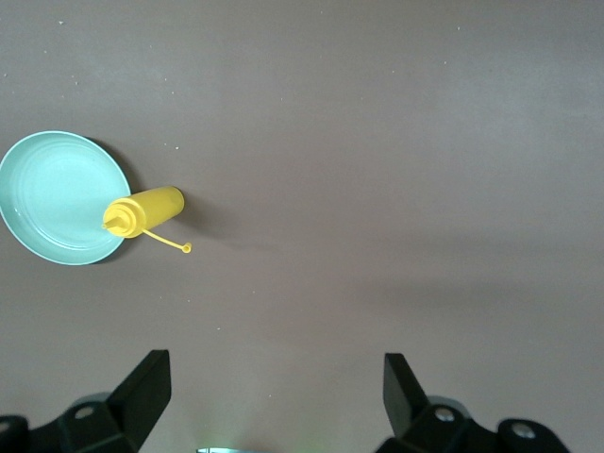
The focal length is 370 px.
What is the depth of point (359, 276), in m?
0.574
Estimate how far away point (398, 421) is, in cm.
12.5
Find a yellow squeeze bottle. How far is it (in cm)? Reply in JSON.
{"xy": [130, 216], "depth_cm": 41.0}
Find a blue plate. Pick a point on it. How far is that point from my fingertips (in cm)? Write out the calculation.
Where the fingertips would meet: at (280, 361), depth ~ 16.4 cm
Blue plate: at (59, 179), depth ~ 54.6 cm
Ahead = object depth - fingertip depth = 54.6 - 16.4 = 38.2 cm
Right of the fingertips ~ -35.8 cm
Down from the fingertips ~ -13.3 cm
Distance = sqrt(ahead**2 + right**2 + down**2) = sqrt(38.2**2 + (-35.8)**2 + (-13.3)**2) = 54.0 cm
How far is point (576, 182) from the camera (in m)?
0.535
